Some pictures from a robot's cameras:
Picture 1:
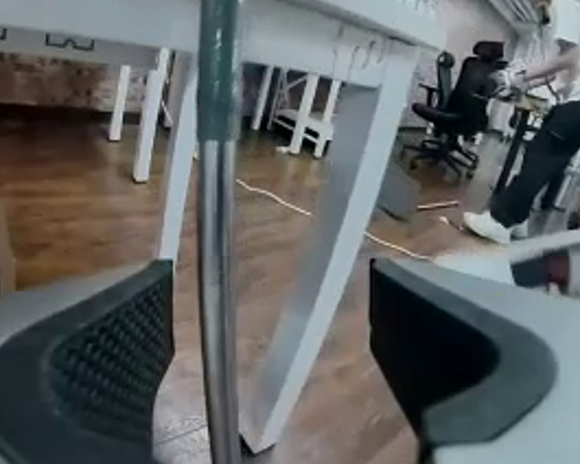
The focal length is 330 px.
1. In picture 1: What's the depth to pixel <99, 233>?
101.8cm
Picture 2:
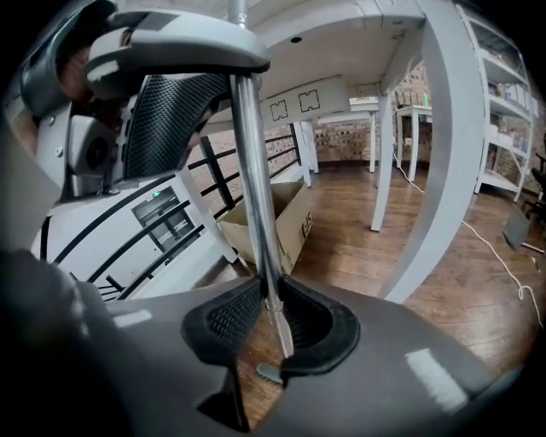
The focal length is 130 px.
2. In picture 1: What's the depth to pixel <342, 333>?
98.4cm
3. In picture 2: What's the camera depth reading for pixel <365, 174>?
129.2cm
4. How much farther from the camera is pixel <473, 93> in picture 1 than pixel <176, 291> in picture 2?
194.0cm
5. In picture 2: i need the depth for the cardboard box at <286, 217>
49.4cm
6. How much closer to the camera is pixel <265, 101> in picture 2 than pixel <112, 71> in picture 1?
117.6cm
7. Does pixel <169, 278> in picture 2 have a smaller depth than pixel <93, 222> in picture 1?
yes
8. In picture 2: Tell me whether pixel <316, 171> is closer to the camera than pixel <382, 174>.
no
